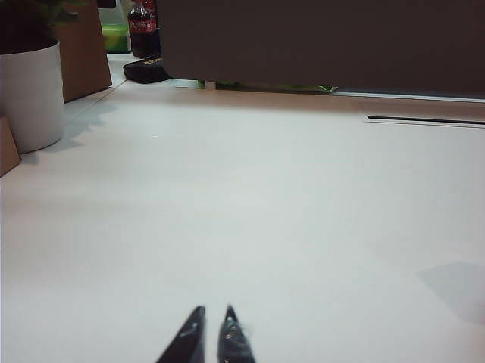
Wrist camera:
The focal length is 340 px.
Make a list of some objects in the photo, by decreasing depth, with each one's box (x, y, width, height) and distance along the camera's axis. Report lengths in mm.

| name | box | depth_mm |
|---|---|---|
| coca-cola bottle | [128, 0, 28, 58] | 925 |
| dark brown panel | [158, 0, 327, 95] | 669 |
| brown cardboard box | [56, 0, 56, 102] | 662 |
| white plant pot | [0, 42, 64, 112] | 444 |
| green potted plant | [0, 0, 84, 153] | 442 |
| brown cardboard box | [0, 116, 20, 60] | 430 |

